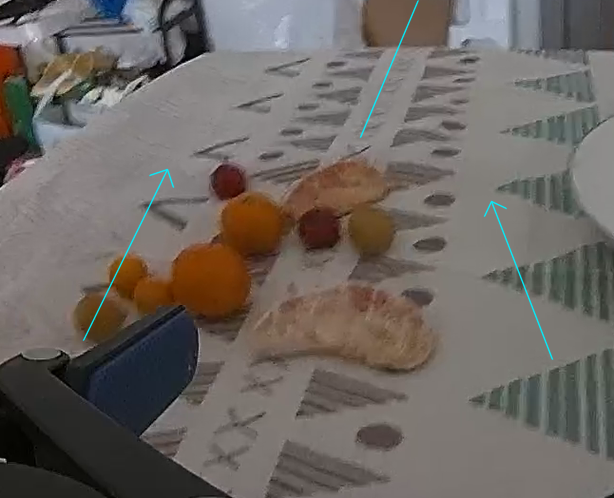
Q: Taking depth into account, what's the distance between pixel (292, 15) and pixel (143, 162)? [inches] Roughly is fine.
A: Approx. 53 inches
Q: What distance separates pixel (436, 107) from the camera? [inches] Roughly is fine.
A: Approx. 21 inches
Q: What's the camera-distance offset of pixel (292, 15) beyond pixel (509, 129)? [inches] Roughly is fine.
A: Approx. 51 inches
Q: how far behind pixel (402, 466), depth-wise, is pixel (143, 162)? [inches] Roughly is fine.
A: Approx. 10 inches
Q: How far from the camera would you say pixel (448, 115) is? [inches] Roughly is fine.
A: Approx. 21 inches
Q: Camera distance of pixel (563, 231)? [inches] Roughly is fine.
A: Approx. 15 inches
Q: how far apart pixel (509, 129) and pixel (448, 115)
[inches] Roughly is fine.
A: Approx. 2 inches
